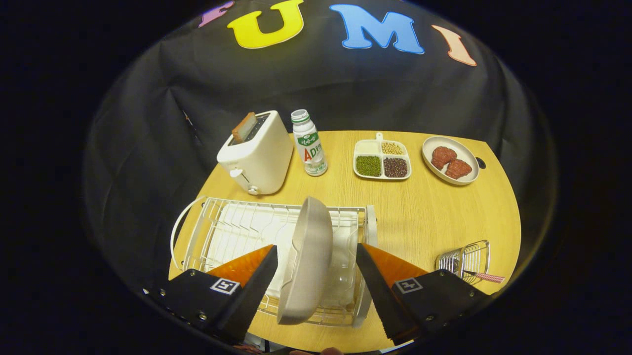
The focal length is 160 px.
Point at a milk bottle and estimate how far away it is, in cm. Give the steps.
Location: (308, 143)
Edges: (296, 146), (319, 139)
Size in the image = √((319 - 296)² + (146 - 139)²) = 24 px
Actual size ≈ 5.4 cm
Depth = focal length · actual size / size in the image = 160 · 5.4 / 24 = 36.0 cm
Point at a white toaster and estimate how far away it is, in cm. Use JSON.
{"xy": [256, 153], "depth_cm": 31.3}
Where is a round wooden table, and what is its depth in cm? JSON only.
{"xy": [434, 212], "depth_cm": 29.6}
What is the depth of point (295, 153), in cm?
51.1
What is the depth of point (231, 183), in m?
0.482
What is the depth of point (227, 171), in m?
0.328
